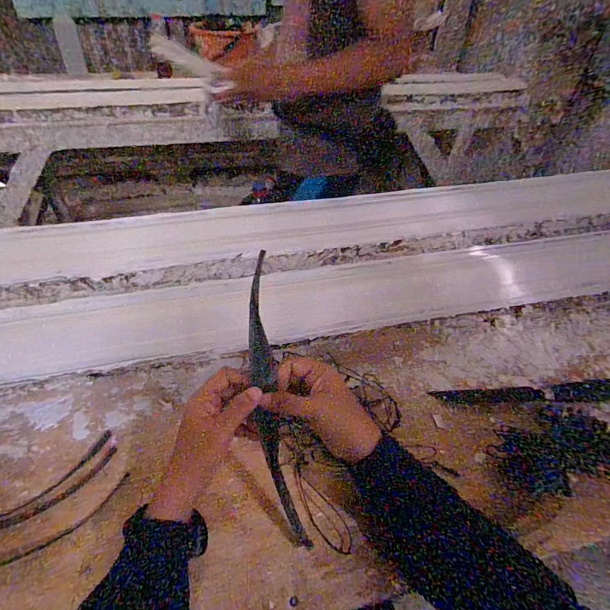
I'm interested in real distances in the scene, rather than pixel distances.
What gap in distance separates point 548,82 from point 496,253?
0.384 meters

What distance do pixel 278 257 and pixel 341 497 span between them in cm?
39.6

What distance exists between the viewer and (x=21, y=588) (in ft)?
1.077

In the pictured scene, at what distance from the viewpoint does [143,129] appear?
130.2 centimetres

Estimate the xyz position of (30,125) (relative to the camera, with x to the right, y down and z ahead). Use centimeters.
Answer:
(-99.6, -65.0, 120.3)

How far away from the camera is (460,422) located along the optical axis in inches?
19.51

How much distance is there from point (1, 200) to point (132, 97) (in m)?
0.684

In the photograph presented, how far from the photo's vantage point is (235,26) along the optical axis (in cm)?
153.8

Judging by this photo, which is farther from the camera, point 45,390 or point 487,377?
point 487,377

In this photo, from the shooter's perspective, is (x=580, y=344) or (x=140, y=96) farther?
(x=140, y=96)

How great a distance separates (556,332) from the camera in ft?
2.063

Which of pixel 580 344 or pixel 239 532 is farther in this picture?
pixel 580 344

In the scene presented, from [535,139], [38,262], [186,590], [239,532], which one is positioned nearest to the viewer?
[186,590]

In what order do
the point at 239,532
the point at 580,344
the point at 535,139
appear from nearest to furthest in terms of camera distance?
the point at 239,532 < the point at 580,344 < the point at 535,139

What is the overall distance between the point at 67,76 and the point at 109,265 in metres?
1.633

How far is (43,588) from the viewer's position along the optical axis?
12.98 inches

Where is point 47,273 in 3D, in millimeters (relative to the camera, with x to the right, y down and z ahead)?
(-420, -50, 547)

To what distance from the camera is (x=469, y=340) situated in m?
0.600

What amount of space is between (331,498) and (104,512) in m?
0.248

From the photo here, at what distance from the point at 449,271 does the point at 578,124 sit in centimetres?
38.3

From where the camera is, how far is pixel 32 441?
16.51 inches

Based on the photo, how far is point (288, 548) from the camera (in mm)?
370

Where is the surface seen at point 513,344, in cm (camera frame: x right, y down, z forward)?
(32.4, 6.2, 60.4)
